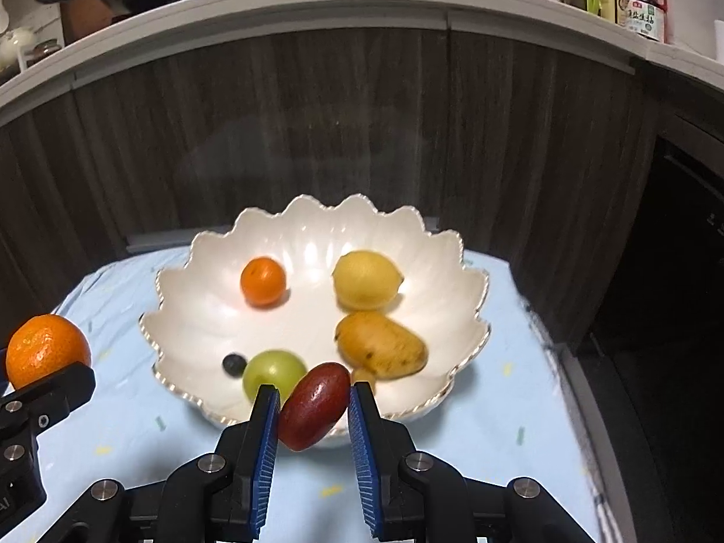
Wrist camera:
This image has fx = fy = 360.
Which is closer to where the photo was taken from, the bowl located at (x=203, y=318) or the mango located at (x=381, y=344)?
The closer one is the mango.
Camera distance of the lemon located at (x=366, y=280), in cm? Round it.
The lemon located at (x=366, y=280) sits about 31cm away.
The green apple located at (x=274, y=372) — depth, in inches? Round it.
Roughly 10in.
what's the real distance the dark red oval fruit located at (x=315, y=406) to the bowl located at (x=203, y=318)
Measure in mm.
Straight line: 245mm.
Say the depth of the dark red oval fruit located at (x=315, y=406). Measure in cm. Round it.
11cm.
